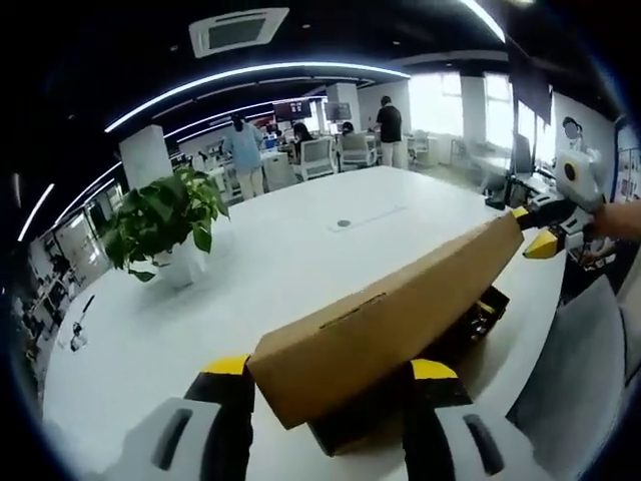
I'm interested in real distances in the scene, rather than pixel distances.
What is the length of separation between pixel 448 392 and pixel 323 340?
62 millimetres

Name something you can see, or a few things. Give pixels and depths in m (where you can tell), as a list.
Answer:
- grey mesh chair (591, 371)
- white table (280, 229): 0.651 m
- potted plant (165, 215): 0.314 m

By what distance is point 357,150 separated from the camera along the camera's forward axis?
115.97 inches

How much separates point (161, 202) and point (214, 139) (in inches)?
255.45

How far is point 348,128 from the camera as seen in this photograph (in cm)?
274.4

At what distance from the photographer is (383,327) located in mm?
98

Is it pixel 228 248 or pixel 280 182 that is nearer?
pixel 228 248

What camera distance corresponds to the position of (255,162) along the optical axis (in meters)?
2.368

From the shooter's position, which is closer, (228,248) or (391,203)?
(228,248)

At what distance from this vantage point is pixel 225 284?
1.517 feet

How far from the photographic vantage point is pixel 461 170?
3538 mm

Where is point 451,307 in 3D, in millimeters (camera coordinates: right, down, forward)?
(72, 28, 110)

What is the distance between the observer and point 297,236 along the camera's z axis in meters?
0.600

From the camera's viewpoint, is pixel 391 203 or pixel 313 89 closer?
pixel 391 203

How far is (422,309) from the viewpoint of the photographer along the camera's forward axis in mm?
106

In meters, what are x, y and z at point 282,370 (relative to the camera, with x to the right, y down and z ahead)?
(-0.021, 0.047, 0.081)

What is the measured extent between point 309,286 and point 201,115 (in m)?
6.538

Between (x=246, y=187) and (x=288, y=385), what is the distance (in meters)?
2.896
